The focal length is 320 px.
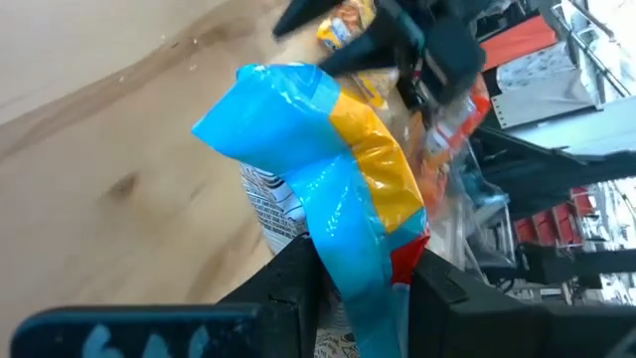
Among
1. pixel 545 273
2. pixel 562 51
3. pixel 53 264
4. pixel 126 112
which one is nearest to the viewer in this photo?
pixel 53 264

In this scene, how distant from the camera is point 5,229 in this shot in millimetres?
123

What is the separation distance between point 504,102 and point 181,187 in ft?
15.81

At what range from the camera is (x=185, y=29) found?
0.712 ft

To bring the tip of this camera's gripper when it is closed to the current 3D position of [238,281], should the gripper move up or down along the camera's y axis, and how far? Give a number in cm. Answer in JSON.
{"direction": "down", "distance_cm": 4.4}

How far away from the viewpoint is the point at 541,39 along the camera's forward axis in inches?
132.18

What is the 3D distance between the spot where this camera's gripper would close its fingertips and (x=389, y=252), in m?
0.03

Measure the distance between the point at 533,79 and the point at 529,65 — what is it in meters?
0.19

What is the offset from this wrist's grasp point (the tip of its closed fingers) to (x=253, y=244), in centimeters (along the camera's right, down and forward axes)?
(-5.6, 2.3, 11.2)

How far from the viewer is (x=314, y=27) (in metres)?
0.37

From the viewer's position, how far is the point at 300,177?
0.255ft

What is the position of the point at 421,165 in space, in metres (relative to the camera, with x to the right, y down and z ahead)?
(0.137, -0.023, 0.438)

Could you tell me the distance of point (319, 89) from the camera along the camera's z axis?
0.251 ft

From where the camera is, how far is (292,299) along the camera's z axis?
0.06 meters

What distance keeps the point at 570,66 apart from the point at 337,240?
490.9 cm

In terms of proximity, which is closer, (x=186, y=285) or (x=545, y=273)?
(x=186, y=285)

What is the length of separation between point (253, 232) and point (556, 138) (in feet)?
16.15

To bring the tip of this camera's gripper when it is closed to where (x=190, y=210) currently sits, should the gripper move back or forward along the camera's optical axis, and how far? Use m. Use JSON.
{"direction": "forward", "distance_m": 0.079}

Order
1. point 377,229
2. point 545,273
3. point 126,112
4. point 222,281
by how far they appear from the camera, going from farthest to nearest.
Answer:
point 545,273, point 222,281, point 126,112, point 377,229

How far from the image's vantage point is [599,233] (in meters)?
3.53

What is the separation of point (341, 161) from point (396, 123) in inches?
18.21

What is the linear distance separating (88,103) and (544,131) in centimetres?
503.4

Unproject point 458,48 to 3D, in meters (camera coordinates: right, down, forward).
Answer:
(0.080, -0.078, 0.186)

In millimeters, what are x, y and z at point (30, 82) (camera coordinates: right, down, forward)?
(-128, -44, 140)

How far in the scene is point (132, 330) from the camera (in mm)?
36

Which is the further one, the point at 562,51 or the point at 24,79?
the point at 562,51
